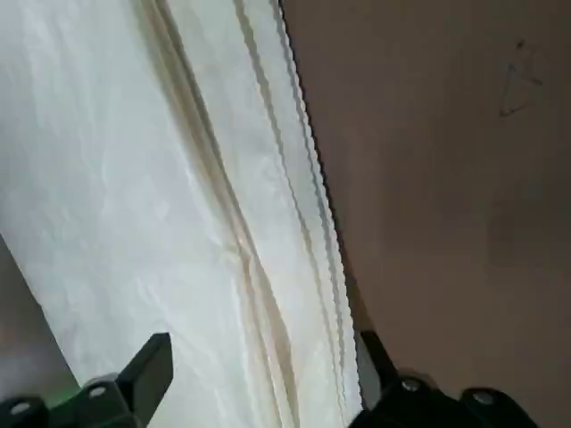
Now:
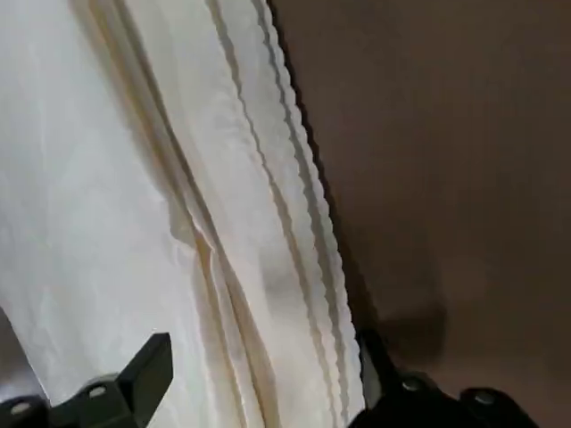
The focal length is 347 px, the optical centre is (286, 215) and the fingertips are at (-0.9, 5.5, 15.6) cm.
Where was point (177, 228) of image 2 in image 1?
[227, 242]
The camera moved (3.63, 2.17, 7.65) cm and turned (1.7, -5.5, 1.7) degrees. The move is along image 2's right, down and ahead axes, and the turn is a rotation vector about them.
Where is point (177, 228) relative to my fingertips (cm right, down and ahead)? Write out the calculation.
Same point in image 1: (227, 242)
Lens distortion: small
Without the rotation = (227, 242) rotated by (-1.7, 5.5, -1.7) degrees = (262, 253)
Parallax in x = 262 - 177 = 85 px
Pixels from centre = 262 - 286 = -24 px
Depth = (focal length * move right - pixels from centre * move ahead) / parallax = (347 * 3.63 - (-24) * 7.65) / 85 = (1259.61 - (-183.6)) / 85 = 1443.21 / 85 = 17.0 cm
Right of the camera = (x - centre x) * depth / focal length = (177 - 286) * 17.0 / 347 = -5.3 cm
Down from the camera = (y - centre y) * depth / focal length = (228 - 215) * 17.0 / 347 = 0.6 cm
Offset = (right, down, depth) - fingertips = (-5.3, 0.6, 17.0) - (-0.9, 5.5, 15.6) = (-4.4, -4.9, 1.4) cm
Between the fingers? no
